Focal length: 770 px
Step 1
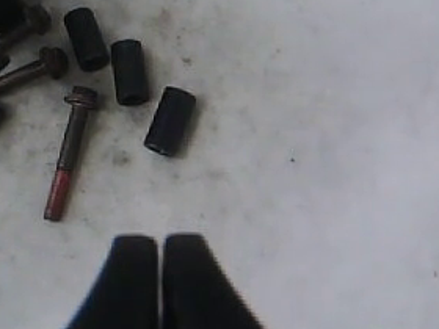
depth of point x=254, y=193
Approx. 39.2 centimeters.
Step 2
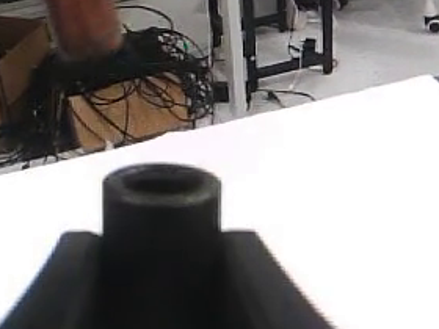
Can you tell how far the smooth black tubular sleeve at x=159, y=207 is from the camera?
Approx. 10.5 centimeters.
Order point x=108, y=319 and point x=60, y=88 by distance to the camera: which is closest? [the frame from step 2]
Point x=108, y=319.
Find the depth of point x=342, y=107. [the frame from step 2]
Approx. 80.4 centimeters.
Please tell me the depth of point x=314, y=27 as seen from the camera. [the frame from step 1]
Approx. 40.6 centimeters.
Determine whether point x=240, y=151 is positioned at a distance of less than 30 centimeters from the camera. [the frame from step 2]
No.
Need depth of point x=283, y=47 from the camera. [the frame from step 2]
Approx. 244.2 centimeters.
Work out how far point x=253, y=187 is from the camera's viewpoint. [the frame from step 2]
Approx. 70.2 centimeters.
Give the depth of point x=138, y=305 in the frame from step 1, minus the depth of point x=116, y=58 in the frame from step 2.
-202.6 centimeters.
